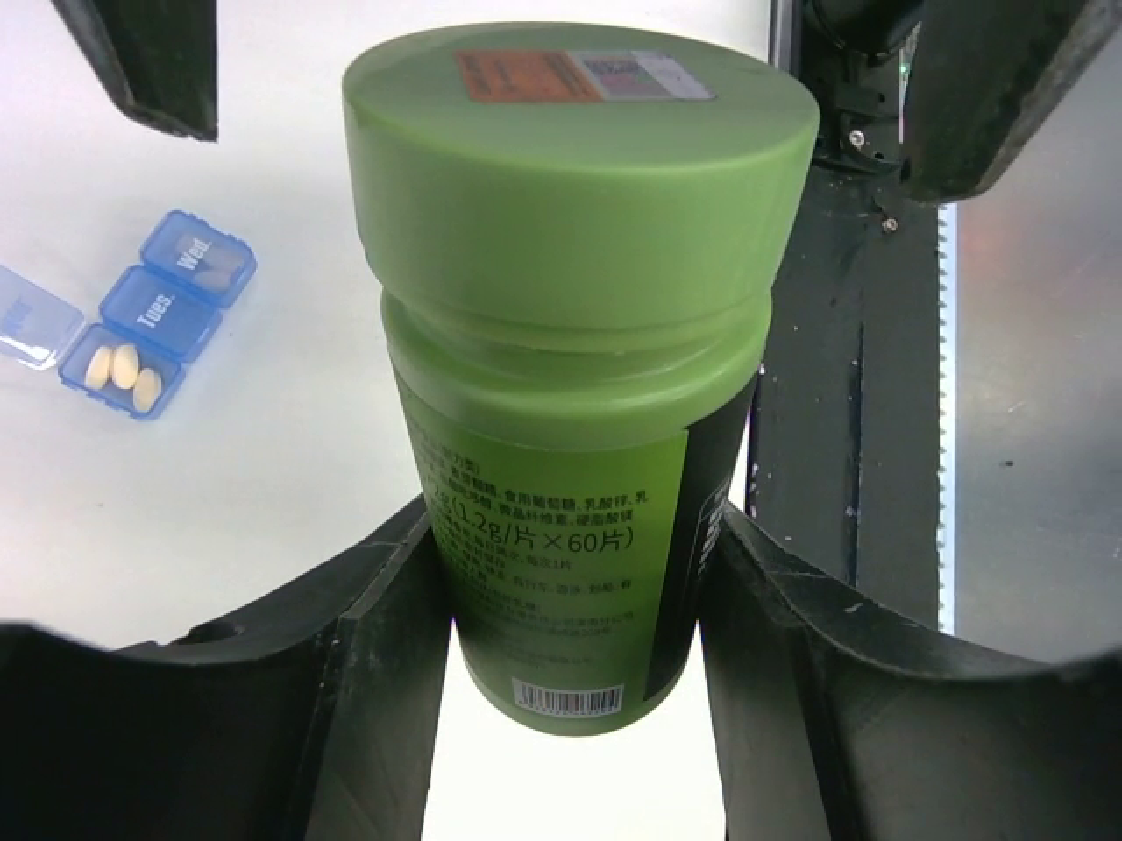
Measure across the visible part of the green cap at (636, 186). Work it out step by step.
True size ≈ 4.3 cm
Edge pixels: (353, 186), (802, 186)
Size in pixels = 802 - 353 = 449 px
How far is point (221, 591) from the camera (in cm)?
29.1
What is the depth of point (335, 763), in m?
0.073
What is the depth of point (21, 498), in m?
0.277
